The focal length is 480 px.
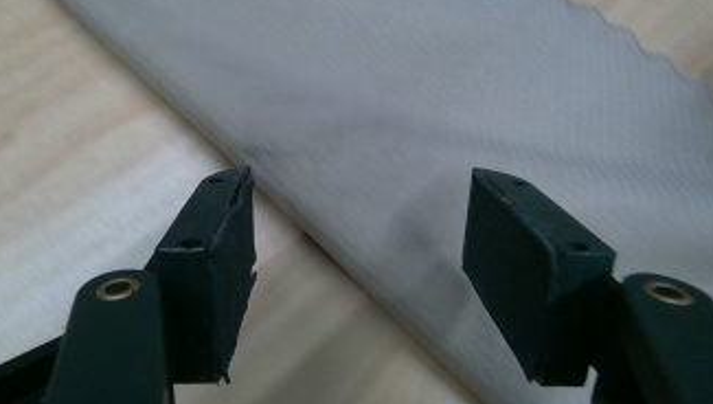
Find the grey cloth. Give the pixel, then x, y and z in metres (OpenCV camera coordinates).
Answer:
(461, 102), at (0.030, -0.029, 0.137)

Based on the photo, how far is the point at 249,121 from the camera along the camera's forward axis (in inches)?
4.63

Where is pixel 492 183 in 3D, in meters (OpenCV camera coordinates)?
(0.025, -0.004, 0.092)

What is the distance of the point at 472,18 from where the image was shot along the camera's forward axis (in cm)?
15.2

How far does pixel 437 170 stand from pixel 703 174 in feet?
0.254

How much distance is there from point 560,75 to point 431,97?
1.75 inches

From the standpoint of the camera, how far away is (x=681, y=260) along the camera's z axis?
0.124 m

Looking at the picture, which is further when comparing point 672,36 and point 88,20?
point 672,36

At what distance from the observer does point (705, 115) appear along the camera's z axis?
6.01 inches

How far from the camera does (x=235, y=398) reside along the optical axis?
10.9cm

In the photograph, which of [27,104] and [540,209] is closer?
[540,209]

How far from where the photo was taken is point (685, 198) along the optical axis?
5.27 inches

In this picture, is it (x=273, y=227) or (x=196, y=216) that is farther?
(x=273, y=227)

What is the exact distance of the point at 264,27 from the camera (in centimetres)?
13.8

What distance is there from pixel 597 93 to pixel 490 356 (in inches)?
3.61

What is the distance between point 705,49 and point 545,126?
80 mm

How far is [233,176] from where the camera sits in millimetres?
93

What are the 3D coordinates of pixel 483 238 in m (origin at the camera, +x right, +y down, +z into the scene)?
(0.023, 0.007, 0.091)
